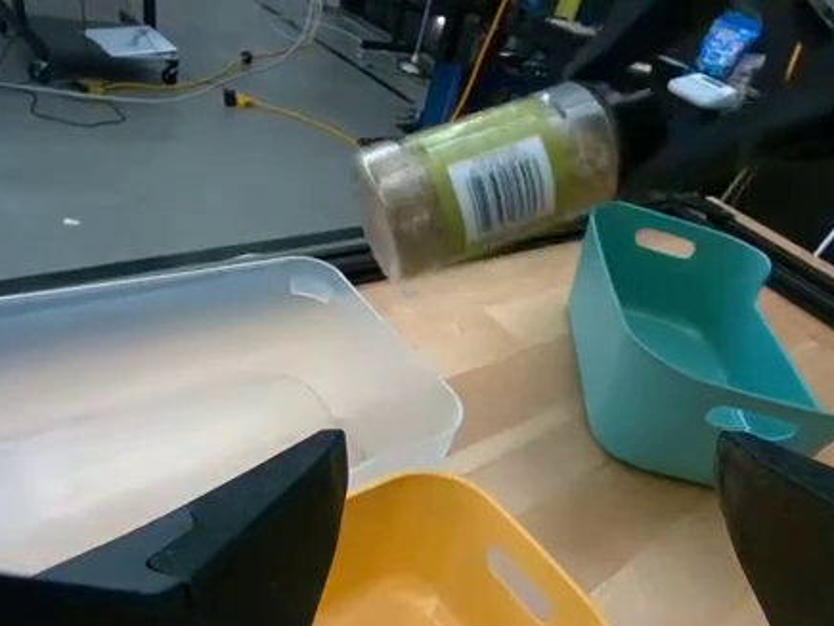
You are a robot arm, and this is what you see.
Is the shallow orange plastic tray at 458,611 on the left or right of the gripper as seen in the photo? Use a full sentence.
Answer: For alignment with the shallow orange plastic tray at 458,611, the direction of travel is left.
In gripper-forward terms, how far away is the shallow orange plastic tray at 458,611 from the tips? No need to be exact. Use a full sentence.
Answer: Along where the gripper points, the separation between its tips and the shallow orange plastic tray at 458,611 is 10 cm.
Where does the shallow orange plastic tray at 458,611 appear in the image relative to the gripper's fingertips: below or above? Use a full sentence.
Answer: The shallow orange plastic tray at 458,611 appears below the gripper's fingertips in the image.
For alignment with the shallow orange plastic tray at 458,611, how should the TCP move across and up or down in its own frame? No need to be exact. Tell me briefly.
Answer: The gripper should go 1 cm left and 13 cm down.
